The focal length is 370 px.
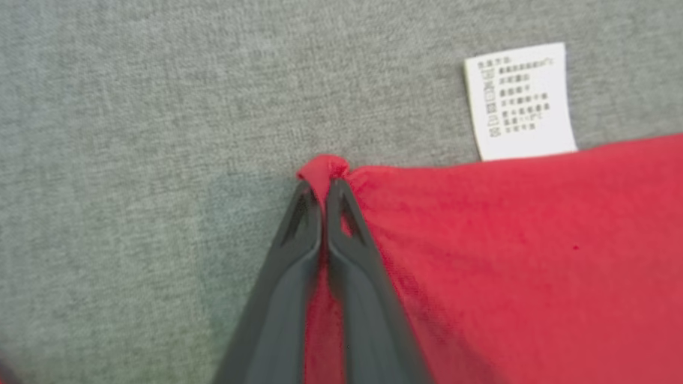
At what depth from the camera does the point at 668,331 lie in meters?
0.099

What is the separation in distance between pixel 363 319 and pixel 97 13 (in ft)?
0.338

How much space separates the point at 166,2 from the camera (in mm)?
93

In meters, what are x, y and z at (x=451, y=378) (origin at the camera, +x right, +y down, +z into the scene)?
(0.026, 0.045, 0.092)

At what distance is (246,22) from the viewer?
9.4cm

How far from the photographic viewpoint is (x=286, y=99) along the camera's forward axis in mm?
94

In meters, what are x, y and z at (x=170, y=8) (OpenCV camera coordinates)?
(-0.046, -0.050, 0.093)

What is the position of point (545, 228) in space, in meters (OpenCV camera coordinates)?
(0.052, 0.009, 0.099)

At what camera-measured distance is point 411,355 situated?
0.200 feet

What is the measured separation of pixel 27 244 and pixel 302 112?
77 mm

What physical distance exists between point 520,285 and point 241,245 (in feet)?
0.231

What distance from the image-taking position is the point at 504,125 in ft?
0.324

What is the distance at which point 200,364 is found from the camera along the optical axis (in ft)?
0.287

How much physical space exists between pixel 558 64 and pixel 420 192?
52 mm

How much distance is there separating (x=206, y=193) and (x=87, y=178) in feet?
0.102

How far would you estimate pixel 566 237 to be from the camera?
0.099 m

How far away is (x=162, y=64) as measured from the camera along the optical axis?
0.091 metres
